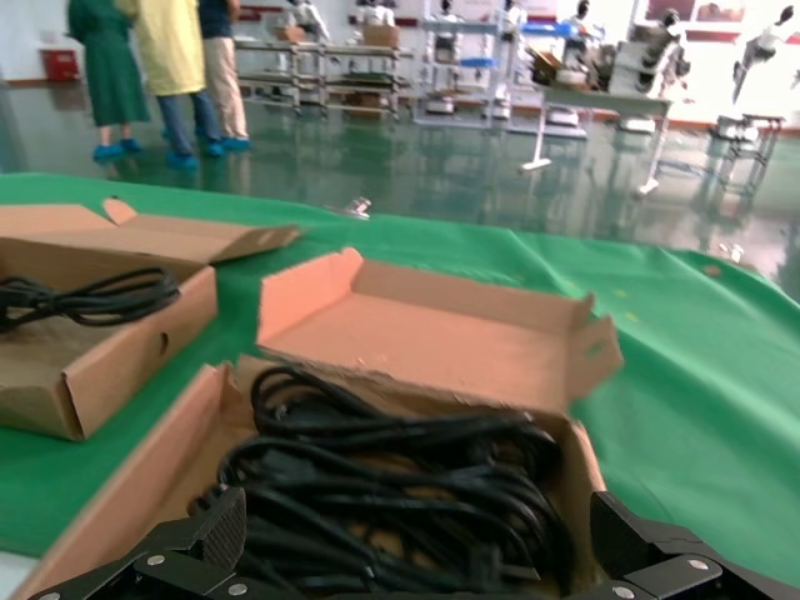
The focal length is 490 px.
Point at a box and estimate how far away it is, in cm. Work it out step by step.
Position in the image: (384, 36)
Opposite edges: (363, 36), (399, 36)
Size in pixels = 399 − 363 = 36 px
Physical size ≈ 37.4 cm
Depth = focal length × physical size ÷ size in pixels = 490 × 37.4 ÷ 36 = 509.1 cm
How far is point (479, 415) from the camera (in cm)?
30.7
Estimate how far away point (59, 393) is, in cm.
30.2
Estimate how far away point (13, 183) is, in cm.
77.3
